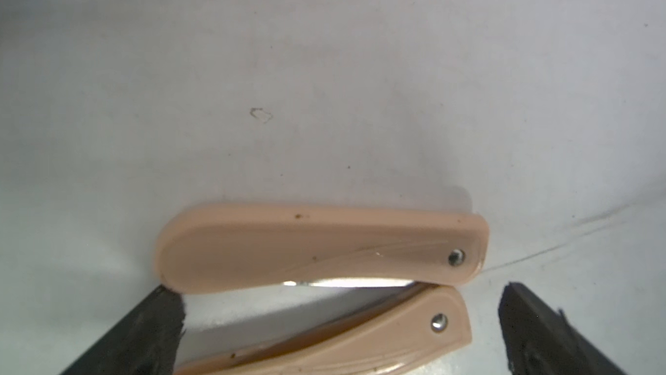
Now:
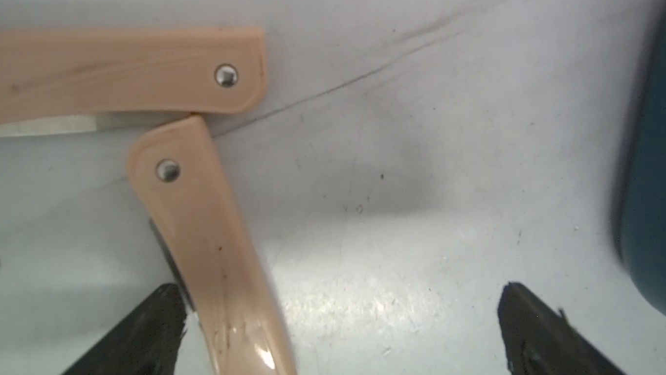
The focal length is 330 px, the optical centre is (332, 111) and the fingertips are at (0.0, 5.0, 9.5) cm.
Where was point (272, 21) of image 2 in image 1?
[484, 205]
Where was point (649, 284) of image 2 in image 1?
out of view
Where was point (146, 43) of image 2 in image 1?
[408, 230]
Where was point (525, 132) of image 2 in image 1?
out of view
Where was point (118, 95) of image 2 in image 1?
[380, 268]
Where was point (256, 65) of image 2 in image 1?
[480, 252]
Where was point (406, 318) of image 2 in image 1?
out of view
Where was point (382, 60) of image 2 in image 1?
[560, 240]
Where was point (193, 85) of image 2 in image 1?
[434, 264]
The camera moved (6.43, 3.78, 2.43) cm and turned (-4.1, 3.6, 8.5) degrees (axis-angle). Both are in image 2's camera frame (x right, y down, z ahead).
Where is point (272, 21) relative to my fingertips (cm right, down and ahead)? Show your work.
In image 1: (484, 205)
Lens distortion: small
Corrected for the turn = (484, 205) rotated by (4.1, -3.6, -8.5) degrees = (467, 157)
Parallax in x = 467 − 272 = 195 px
Pixels from centre = 467 − 332 = 135 px
Depth = (focal length × move right − pixels from centre × move ahead) / parallax = (330 × 6.43 − 135 × 2.43) / 195 = (2121.9 − 328.05) / 195 = 1793.85 / 195 = 9.2 cm
Right of the camera ≈ -1.7 cm
Down from the camera ≈ -2.3 cm
Offset = (right, down, depth) − fingertips = (-1.7, -2.3, 9.2) − (0.0, 5.0, 9.5) = (-1.7, -7.3, -0.3) cm
Between the fingers? no
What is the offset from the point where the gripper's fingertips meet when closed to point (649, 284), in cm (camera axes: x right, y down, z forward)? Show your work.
In image 1: out of view, so can't triangulate
Estimated depth ≈ 12.1 cm
Right of the camera ≈ 11.6 cm
Down from the camera ≈ 6.0 cm
Offset = (right, down, depth) − fingertips = (11.6, 6.0, 12.1) − (0.0, 5.0, 9.5) = (11.6, 1.0, 2.6) cm
Between the fingers? no
